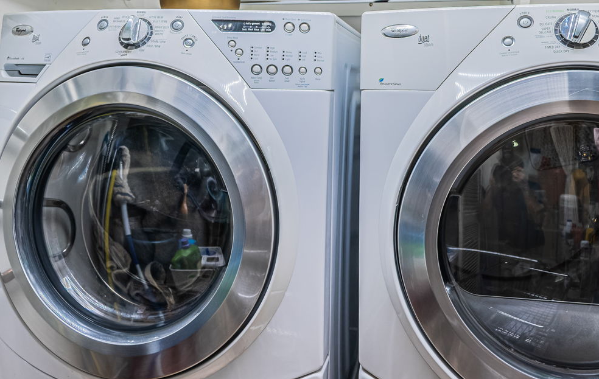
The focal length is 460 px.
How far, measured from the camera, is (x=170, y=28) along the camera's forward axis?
836 millimetres

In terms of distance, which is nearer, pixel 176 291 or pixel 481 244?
pixel 481 244

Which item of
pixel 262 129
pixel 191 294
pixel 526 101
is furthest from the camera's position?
pixel 191 294

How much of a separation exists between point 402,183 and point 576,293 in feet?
1.23

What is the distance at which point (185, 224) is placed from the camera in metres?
0.95

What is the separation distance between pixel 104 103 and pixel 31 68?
7.8 inches

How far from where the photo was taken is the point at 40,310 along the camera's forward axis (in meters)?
0.95

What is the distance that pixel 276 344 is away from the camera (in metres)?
0.88

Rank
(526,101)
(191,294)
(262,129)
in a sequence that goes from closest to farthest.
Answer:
(526,101), (262,129), (191,294)

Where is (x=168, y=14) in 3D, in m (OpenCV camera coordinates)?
(-0.24, -0.33, 0.84)

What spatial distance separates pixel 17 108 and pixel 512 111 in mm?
917

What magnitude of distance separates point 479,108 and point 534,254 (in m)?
0.30

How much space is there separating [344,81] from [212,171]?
31 cm

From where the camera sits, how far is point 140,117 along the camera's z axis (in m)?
0.92

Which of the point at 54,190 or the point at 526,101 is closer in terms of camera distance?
the point at 526,101

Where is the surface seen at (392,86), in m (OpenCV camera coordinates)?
(0.17, -0.18, 0.77)

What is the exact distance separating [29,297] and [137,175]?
0.29 meters

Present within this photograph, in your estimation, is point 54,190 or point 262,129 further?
point 54,190

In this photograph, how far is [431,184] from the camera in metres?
0.74

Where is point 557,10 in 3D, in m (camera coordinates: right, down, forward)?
(0.43, -0.30, 0.69)

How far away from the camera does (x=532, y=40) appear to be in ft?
2.27

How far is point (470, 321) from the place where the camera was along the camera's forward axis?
2.57 feet

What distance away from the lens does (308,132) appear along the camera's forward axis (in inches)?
31.9
